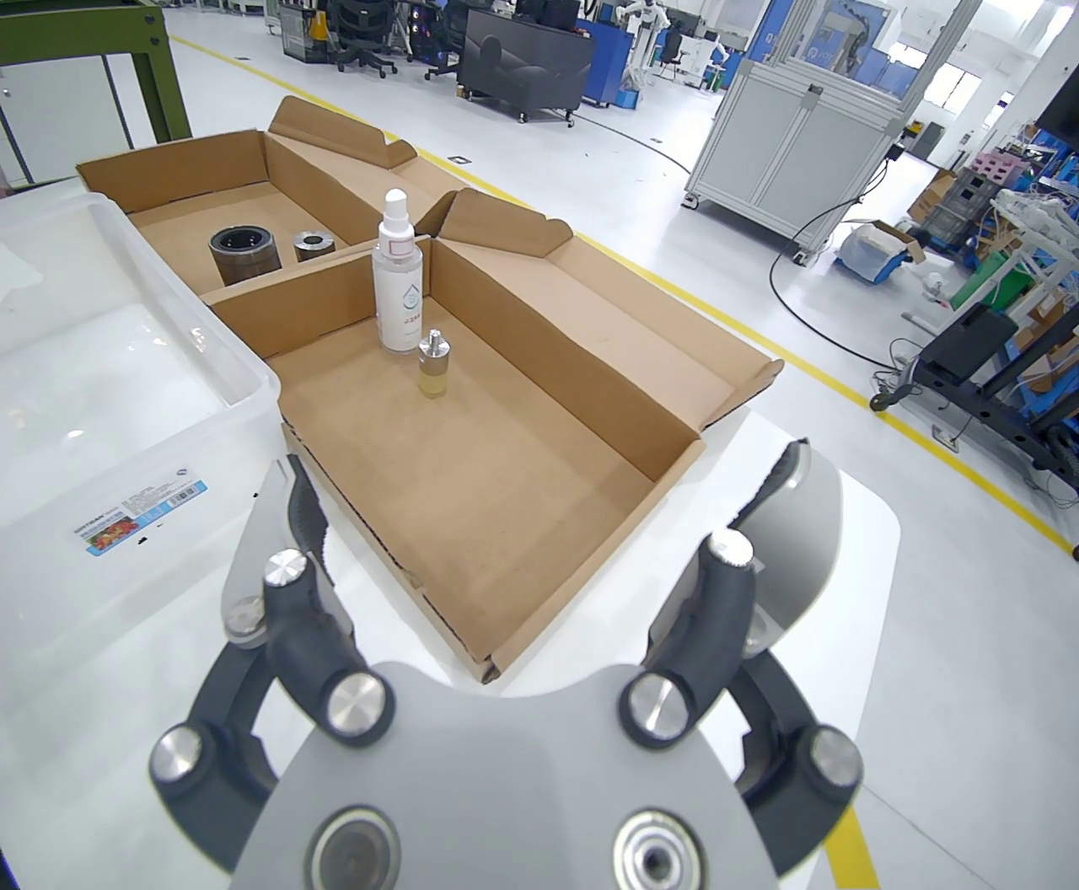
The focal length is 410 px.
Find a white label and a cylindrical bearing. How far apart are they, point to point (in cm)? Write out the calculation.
White label: at (147, 505), depth ≈ 20.8 cm
Cylindrical bearing: at (245, 251), depth ≈ 33.4 cm
Difference across the image ≈ 19.5 cm
Depth difference = 33.4 - 20.8 = 12.6 cm
Total distance = √(difference across the image² + depth difference²) = √(19.5² + 12.6²) = 23.2 cm
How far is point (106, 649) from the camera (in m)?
0.216
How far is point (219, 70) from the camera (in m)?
2.825
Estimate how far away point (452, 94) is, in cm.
347.9
